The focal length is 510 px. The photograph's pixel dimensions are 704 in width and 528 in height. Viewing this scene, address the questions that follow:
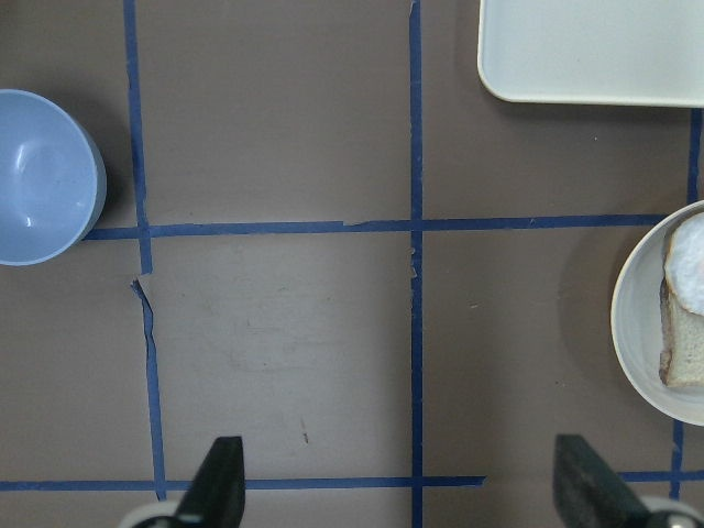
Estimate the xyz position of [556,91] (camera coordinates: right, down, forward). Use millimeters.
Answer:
(170, -147, 430)

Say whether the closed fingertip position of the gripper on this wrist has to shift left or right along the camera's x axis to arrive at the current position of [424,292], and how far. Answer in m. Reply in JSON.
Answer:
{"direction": "right", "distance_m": 0.049}

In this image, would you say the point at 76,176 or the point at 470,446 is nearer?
the point at 76,176

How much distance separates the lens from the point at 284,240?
1.472ft

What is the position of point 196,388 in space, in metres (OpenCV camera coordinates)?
(-0.144, 0.112, 0.465)

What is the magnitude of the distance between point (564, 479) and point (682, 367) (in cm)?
37.9

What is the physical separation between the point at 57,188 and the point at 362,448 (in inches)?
13.90

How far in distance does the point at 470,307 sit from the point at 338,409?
0.498 feet

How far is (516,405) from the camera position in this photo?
465mm

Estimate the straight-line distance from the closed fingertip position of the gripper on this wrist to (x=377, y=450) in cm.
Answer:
33.0

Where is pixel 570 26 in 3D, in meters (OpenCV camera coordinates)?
(0.180, -0.200, 0.424)

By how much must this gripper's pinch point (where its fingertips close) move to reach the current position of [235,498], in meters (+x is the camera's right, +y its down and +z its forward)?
(-0.045, 0.005, -0.023)

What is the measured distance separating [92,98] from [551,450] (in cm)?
51.3

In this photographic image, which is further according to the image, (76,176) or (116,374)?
(116,374)

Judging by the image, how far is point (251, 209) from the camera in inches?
17.54

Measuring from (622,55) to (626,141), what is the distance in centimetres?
7.1

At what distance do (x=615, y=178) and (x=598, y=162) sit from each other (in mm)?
21

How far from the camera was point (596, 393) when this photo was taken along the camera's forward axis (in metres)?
0.463

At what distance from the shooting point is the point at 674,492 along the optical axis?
0.474m

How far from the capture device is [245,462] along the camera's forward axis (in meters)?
0.473

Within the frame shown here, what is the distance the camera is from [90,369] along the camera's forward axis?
463 millimetres

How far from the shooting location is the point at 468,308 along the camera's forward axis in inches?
17.91

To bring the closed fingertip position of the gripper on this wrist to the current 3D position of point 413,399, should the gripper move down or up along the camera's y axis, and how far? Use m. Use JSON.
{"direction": "down", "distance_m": 0.064}

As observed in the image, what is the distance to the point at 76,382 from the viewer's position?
465mm

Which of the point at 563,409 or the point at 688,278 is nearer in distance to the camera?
the point at 688,278
